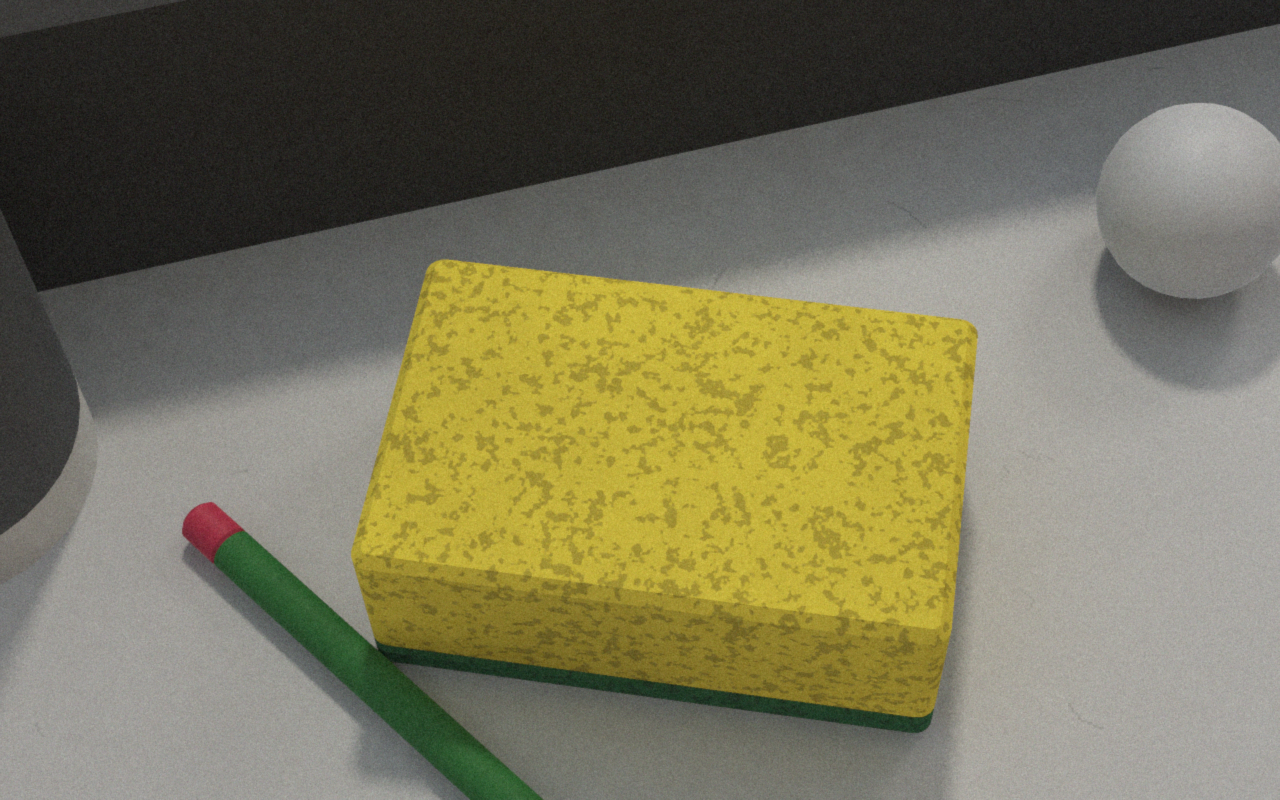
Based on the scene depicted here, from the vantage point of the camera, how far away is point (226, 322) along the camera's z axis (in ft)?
1.454

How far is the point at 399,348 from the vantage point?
43.8 centimetres

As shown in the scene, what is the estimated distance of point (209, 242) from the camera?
45.0 cm

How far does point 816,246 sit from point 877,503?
95 mm

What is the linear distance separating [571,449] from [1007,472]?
9.5 cm

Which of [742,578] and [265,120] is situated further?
[265,120]

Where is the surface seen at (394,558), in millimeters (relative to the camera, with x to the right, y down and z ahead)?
(-43, 28, 366)

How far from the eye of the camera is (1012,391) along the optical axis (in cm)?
42.9

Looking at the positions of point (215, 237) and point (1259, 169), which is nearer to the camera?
point (1259, 169)

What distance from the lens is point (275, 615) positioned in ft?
1.306

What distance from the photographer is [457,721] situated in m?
0.392

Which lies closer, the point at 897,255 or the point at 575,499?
the point at 575,499

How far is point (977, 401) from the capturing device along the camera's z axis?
16.84 inches

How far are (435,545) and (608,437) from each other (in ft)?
0.122

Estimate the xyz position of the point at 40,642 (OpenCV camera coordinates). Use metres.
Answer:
(-0.115, 0.047, 0.403)

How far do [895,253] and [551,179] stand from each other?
7.7cm

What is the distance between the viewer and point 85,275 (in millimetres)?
448
